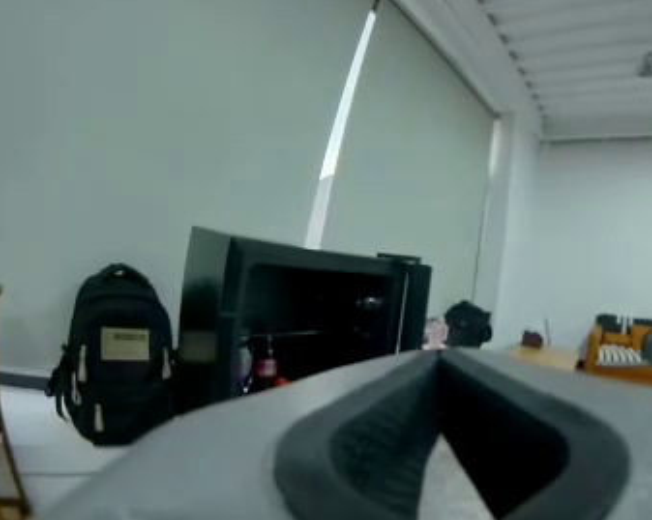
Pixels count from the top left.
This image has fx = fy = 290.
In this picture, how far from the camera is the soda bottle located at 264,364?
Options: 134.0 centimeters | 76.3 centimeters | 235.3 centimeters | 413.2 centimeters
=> 76.3 centimeters
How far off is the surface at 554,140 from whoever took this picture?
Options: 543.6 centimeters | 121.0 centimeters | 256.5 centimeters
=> 256.5 centimeters
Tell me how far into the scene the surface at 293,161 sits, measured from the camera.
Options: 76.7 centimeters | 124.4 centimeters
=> 124.4 centimeters
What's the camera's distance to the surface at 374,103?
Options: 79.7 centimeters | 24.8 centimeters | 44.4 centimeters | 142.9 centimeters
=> 142.9 centimeters
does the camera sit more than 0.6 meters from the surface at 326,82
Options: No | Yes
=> Yes
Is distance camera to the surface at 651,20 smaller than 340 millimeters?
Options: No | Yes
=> No
